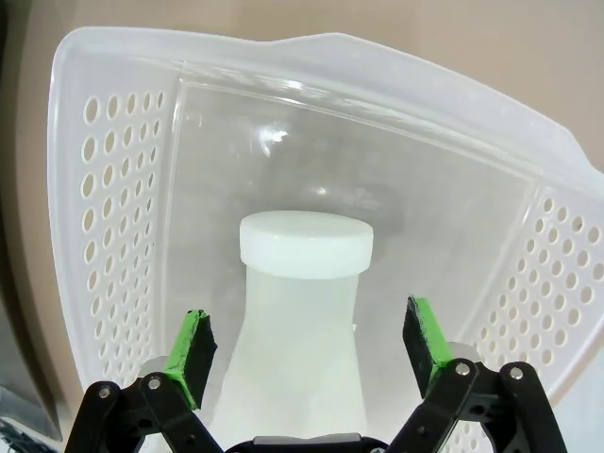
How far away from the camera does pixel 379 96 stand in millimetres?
75

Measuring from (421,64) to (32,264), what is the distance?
0.780 ft

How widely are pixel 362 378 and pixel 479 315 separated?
0.087m

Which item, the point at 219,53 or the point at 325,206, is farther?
the point at 325,206

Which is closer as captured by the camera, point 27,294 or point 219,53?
point 219,53

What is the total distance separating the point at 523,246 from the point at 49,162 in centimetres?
21.2

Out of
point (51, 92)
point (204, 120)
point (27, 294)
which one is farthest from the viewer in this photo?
point (27, 294)

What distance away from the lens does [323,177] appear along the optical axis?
155 millimetres

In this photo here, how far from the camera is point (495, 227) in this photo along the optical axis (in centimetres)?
16.6

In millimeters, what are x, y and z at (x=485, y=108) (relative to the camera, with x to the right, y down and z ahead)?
(45, -31, 72)

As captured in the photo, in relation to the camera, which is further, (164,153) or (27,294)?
(27,294)

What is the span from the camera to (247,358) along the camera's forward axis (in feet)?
0.440

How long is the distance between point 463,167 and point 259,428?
15.4 centimetres

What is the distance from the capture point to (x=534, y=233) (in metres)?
0.154

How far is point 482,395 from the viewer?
0.269 ft

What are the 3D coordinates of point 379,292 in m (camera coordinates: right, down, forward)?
(0.042, 0.031, 0.182)

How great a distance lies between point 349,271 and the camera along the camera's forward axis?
12.1 centimetres

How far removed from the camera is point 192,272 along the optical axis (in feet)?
0.573

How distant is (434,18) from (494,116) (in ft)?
0.277

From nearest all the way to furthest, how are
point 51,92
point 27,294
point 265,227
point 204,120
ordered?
point 51,92 < point 265,227 < point 204,120 < point 27,294

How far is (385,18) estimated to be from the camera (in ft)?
0.409

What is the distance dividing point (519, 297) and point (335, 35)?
16.3 centimetres

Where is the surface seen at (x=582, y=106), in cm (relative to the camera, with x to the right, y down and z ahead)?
(15.7, -7.2, 13.6)
